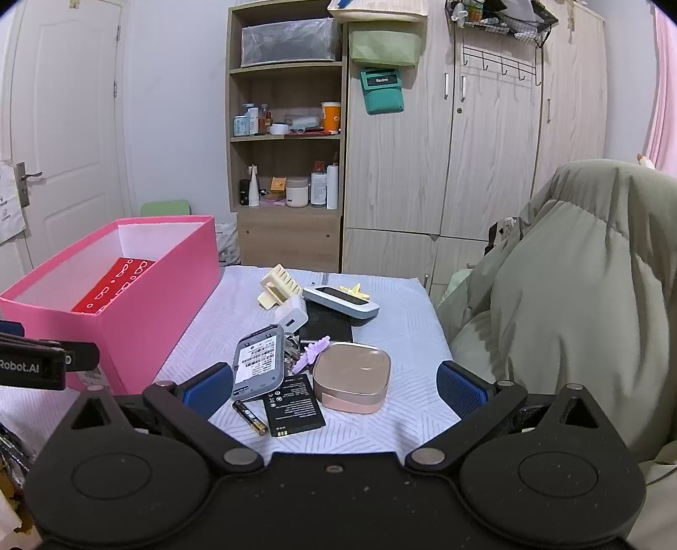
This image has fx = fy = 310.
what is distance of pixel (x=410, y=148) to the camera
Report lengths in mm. 1067 mm
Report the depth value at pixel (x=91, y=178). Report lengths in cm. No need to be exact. 122 cm
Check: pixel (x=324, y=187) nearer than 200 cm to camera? Yep
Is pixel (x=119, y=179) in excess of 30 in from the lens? Yep
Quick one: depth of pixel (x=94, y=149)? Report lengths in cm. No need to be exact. 120 cm
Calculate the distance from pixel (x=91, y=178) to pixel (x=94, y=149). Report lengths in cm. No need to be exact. 16 cm
